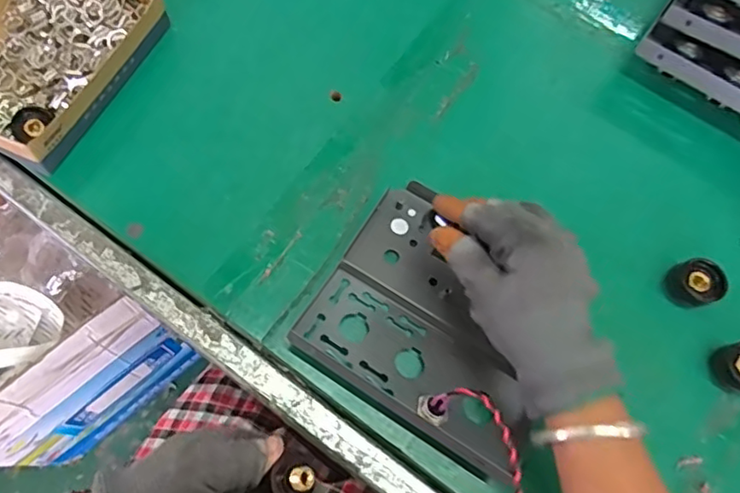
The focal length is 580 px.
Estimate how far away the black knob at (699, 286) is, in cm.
40.0
